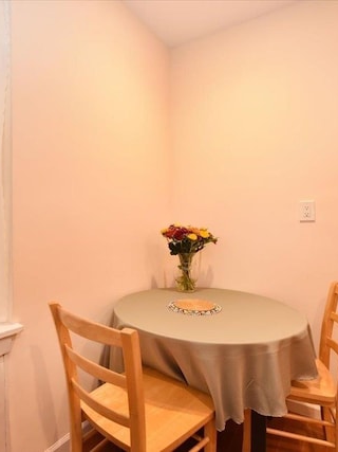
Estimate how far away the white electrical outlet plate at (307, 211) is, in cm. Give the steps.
Opposite edges: (307, 200), (307, 222)
Real size ≈ 13.0 cm
Apparent size = 222 - 200 = 22 px
Focal length ≈ 280 px
Depth = focal length * real size / apparent size = 280 * 13.0 / 22 = 165.5 cm
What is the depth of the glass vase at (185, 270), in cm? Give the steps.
Opposite edges: (184, 253), (185, 291)
Real size ≈ 24.3 cm
Apparent size = sqrt((185 - 184)^2 + (291 - 253)^2) = 38 px
Depth = focal length * real size / apparent size = 280 * 24.3 / 38 = 179.1 cm
